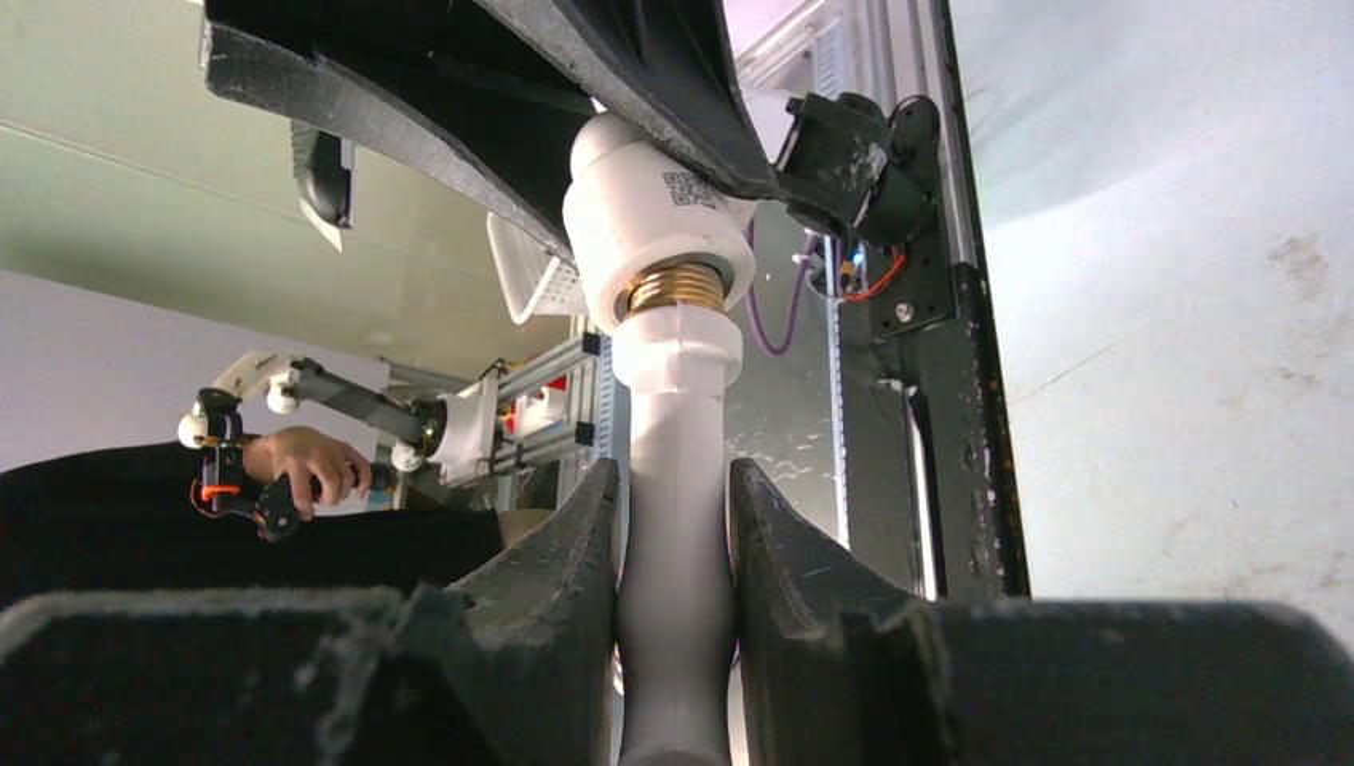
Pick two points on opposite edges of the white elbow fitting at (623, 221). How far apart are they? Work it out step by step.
Real size ≈ 3.6 cm
Edge pixels: (568, 237), (722, 195)
Apparent size = sqrt((722 - 568)^2 + (237 - 195)^2) = 160 px
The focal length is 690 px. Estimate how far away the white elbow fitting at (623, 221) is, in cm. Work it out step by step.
Depth = focal length * real size / apparent size = 690 * 3.6 / 160 = 15.5 cm
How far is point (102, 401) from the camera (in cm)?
164.2
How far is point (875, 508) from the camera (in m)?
0.52
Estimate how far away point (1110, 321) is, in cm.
42.3
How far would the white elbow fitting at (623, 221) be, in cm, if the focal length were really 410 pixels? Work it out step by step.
Depth = focal length * real size / apparent size = 410 * 3.6 / 160 = 9.2 cm
